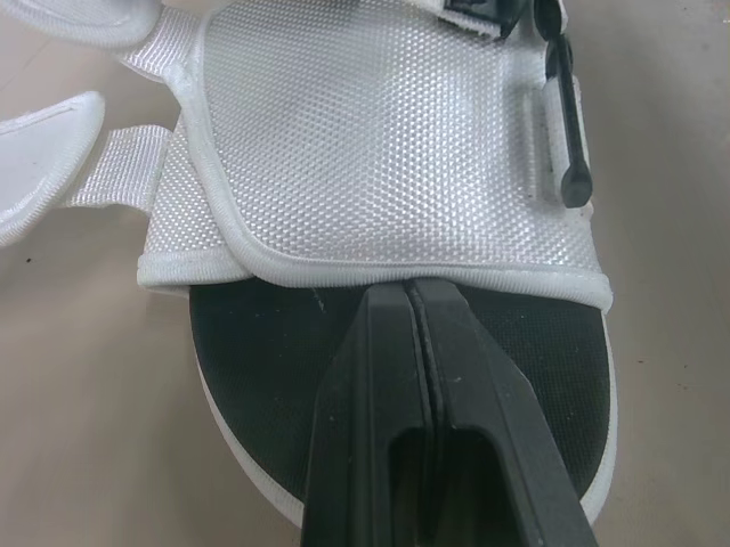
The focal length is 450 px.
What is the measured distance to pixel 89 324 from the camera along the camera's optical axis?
130mm

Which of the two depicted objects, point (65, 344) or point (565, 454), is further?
point (65, 344)

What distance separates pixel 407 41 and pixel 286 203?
0.05 meters

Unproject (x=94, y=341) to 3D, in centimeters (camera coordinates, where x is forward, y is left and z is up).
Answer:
(12.7, 7.9, -1.9)

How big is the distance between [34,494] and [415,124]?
0.13 metres

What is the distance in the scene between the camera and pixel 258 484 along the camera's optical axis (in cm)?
9.2

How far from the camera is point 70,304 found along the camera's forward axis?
0.13m

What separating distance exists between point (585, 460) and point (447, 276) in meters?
0.05

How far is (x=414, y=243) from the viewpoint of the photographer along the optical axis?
0.09m

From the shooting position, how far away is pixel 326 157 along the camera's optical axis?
10.3 cm

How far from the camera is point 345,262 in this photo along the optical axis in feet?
0.30

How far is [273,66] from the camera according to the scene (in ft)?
0.38

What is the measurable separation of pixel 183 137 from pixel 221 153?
18 millimetres

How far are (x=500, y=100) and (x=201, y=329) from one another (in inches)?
3.50

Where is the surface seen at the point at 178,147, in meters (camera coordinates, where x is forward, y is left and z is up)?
(0.121, 0.051, 0.035)

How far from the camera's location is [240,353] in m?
0.10

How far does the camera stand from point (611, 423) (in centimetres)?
9.2

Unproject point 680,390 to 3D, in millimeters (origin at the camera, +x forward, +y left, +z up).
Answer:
(111, -79, -29)

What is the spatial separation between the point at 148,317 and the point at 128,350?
0.035ft
